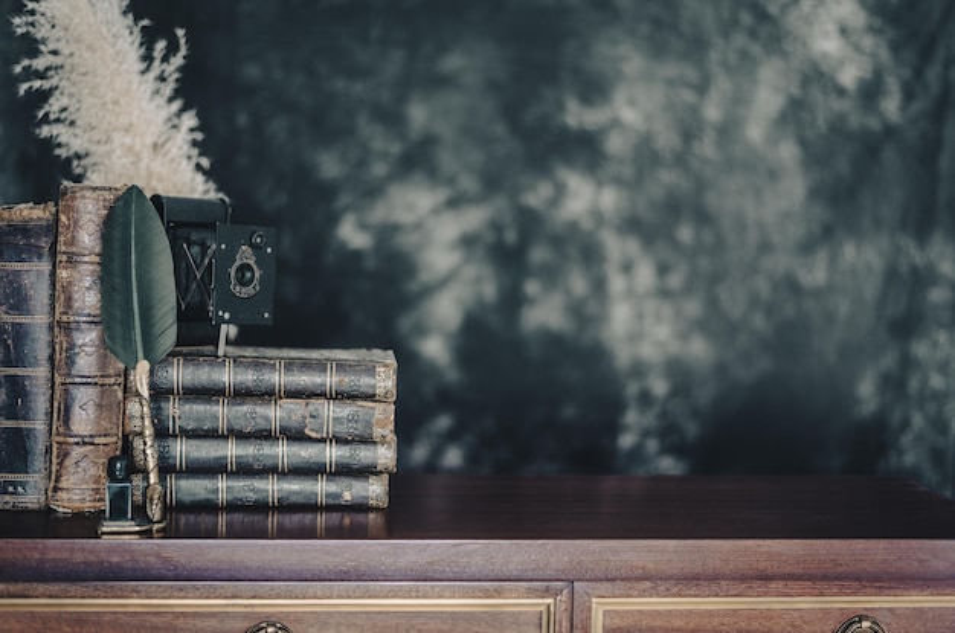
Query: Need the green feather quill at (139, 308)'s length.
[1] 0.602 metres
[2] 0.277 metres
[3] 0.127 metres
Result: 2
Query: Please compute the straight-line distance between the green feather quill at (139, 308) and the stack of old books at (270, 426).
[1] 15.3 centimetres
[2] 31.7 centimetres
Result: 1
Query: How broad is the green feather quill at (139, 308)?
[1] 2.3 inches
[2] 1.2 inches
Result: 1
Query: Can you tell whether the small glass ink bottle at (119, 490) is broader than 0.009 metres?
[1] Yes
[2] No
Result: 1
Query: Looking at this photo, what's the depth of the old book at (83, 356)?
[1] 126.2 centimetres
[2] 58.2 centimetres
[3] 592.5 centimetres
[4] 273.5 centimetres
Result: 1
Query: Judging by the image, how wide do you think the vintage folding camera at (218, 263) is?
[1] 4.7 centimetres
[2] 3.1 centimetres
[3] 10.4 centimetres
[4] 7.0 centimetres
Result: 3
